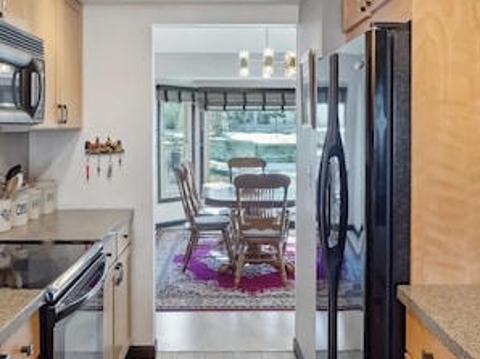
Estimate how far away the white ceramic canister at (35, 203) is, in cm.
295.1
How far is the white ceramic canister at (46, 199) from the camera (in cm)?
318.4
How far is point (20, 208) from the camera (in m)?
2.762
